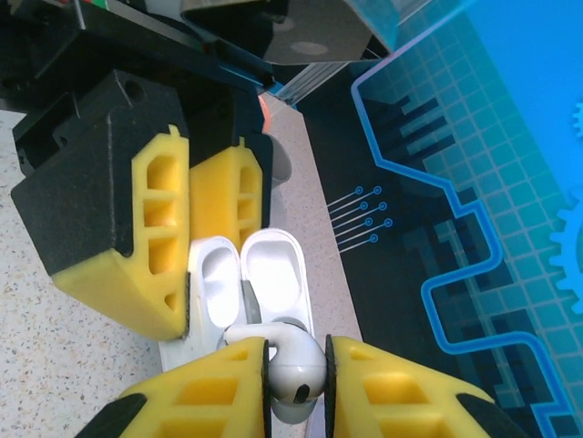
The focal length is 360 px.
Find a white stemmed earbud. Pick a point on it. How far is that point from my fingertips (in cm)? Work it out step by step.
Where the fingertips would meet: at (298, 355), depth ≈ 9.3 cm
White stemmed earbud: at (296, 373), depth ≈ 7.9 cm
Forward = object depth − fingertip depth = 7.9 − 9.3 = -1.4 cm
Right of the fingertips ≈ -0.1 cm
Down from the fingertips ≈ -0.1 cm
Distance = √(forward² + right² + down²) = √((-1.4)² + (-0.1)² + (-0.1)²) = 1.4 cm
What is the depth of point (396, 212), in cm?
70.8
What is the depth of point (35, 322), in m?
0.32
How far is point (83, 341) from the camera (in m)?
0.34
